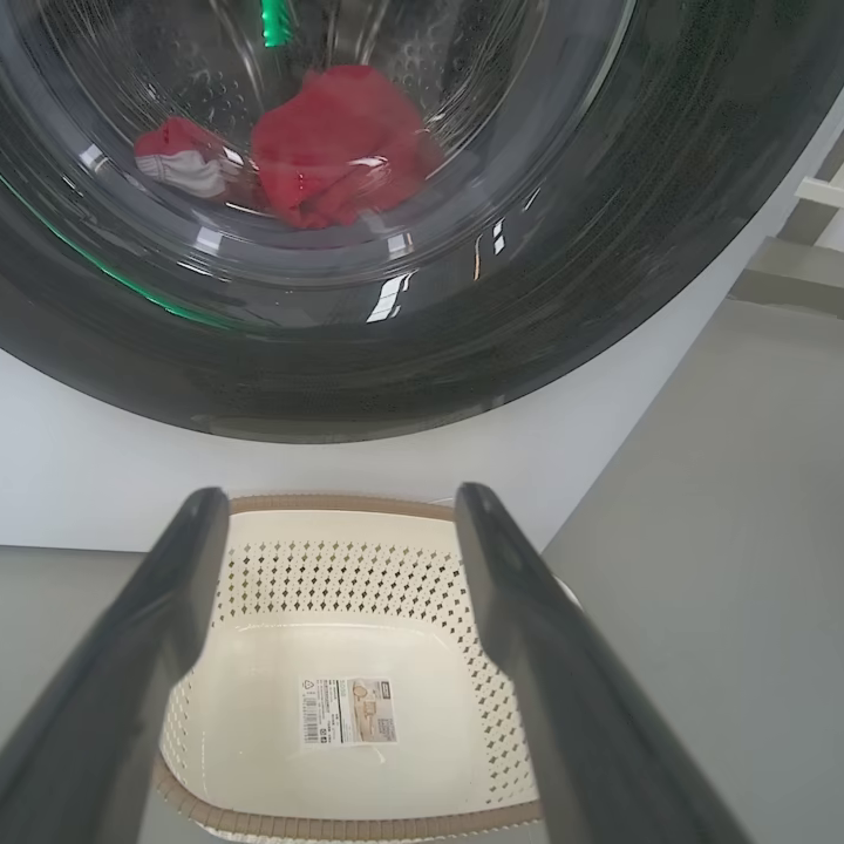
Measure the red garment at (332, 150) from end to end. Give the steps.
Real size ≈ 11.0 cm
Edge pixels: (264, 189), (412, 106)
Apparent size = sqrt((412 - 264)^2 + (189 - 106)^2) = 170 px
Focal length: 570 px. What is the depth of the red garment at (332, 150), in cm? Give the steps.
Distance = focal length * real size / apparent size = 570 * 11.0 / 170 = 36.9 cm
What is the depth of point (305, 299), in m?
0.343
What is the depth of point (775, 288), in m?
1.295
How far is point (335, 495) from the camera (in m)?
0.493
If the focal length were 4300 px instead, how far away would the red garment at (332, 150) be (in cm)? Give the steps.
Distance = focal length * real size / apparent size = 4300 * 11.0 / 170 = 278.2 cm
